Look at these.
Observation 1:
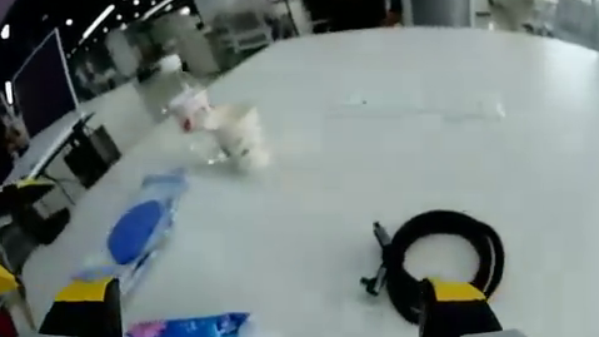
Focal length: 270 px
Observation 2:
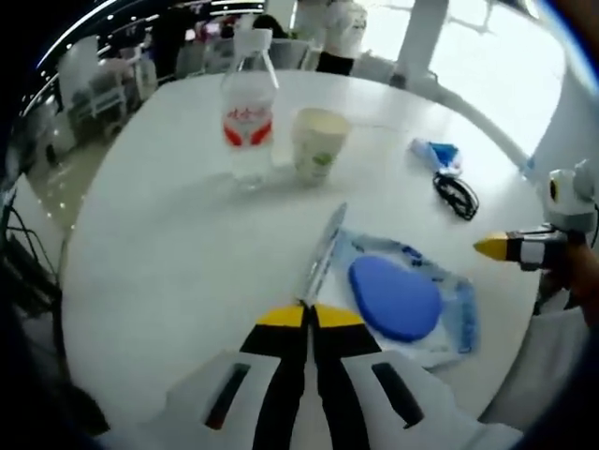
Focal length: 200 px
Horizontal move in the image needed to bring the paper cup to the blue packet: right.
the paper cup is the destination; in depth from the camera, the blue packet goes closer
